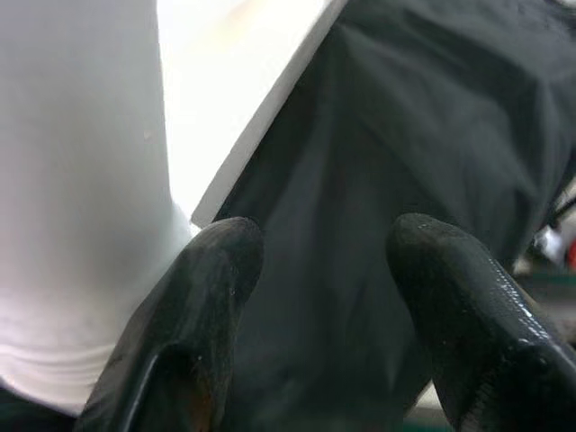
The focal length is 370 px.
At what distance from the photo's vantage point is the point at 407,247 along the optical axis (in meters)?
0.087

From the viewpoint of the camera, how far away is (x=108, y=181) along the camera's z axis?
6.3 centimetres

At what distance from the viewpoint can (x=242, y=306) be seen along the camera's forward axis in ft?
0.273

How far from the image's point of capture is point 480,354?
0.192 ft

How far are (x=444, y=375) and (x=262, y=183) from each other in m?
0.154

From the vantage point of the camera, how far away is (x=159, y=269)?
0.078m

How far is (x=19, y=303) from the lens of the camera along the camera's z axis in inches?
2.70

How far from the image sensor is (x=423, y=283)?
77mm

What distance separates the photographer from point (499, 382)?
0.183 feet

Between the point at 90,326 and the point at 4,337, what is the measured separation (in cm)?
1.8

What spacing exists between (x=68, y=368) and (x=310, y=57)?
25.4 cm

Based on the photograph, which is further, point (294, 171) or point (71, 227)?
point (294, 171)

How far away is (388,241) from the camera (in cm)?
10.0

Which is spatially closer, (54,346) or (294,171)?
(54,346)

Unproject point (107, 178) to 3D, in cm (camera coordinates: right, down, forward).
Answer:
(-3.2, -0.6, 6.3)

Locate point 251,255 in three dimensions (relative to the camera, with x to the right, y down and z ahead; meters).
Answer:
(-0.009, 0.009, 0.085)

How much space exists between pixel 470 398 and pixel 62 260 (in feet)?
0.247

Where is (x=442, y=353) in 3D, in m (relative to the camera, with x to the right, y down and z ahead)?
(0.028, 0.026, 0.069)

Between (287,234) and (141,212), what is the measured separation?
12.3cm
